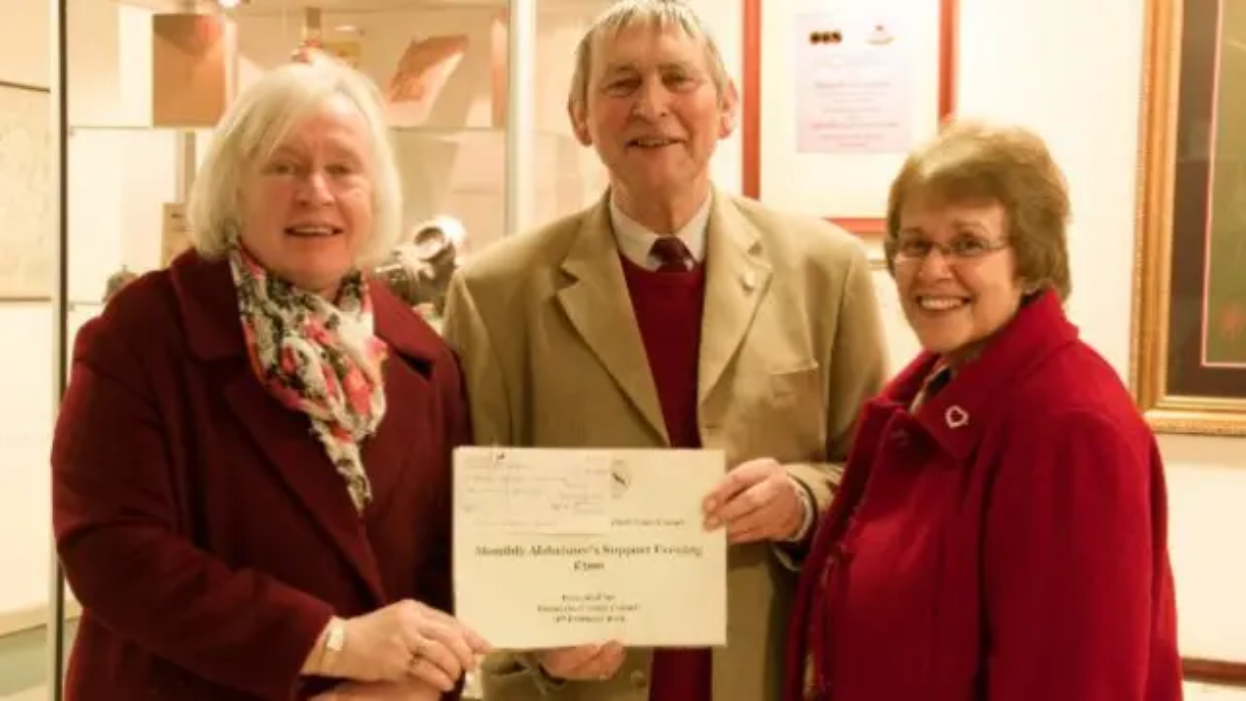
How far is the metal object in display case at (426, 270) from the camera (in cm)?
266.4
